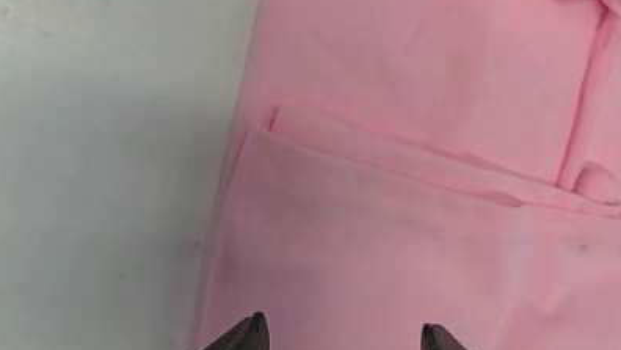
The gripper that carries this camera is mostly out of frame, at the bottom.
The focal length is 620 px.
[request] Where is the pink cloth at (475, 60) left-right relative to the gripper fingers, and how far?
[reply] 5.2 centimeters right
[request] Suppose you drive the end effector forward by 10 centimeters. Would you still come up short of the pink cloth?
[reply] yes
